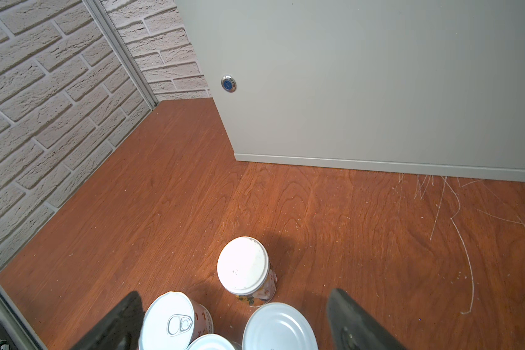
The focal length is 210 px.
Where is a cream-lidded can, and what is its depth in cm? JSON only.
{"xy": [177, 320], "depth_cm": 25.6}
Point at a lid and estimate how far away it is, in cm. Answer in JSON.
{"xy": [281, 348], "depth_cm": 20.7}
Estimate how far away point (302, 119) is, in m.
0.345
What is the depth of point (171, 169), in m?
0.554
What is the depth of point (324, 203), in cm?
35.6
